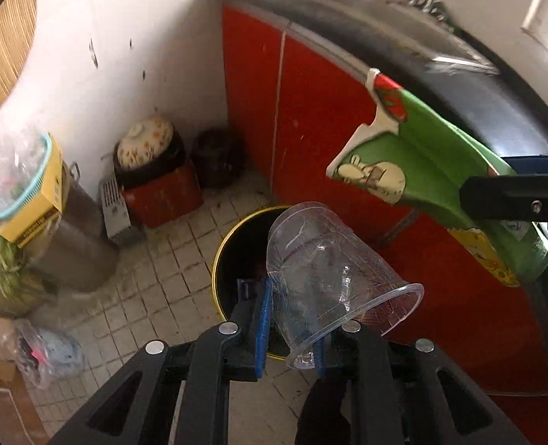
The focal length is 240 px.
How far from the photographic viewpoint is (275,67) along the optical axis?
436mm

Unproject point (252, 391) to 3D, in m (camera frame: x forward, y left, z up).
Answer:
(0.645, 0.079, -0.552)

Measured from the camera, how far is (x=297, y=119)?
1.557ft

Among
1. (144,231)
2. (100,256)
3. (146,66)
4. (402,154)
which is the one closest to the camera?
(402,154)

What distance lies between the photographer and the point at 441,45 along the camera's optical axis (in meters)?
0.228

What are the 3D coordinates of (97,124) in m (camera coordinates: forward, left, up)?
(0.626, 0.623, 0.344)

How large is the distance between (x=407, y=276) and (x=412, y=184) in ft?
1.130

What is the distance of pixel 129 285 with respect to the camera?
78.6 cm

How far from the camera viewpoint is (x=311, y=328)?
0.255 ft

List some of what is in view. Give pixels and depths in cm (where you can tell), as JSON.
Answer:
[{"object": "green cup", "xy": [422, 157], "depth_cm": 9.3}, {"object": "red box", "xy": [165, 196], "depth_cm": 78.2}, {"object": "clear plastic cup", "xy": [336, 274]}, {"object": "steel pot", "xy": [79, 235], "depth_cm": 59.0}]

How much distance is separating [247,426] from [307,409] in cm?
23.4

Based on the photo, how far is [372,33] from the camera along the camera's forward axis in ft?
0.682

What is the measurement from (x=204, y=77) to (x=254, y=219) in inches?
25.92

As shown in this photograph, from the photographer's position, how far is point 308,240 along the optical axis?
0.108 meters

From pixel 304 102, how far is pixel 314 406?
77.3cm

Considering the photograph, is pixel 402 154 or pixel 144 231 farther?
pixel 144 231

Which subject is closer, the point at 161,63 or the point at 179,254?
the point at 161,63

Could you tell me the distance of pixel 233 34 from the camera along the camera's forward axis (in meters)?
0.522
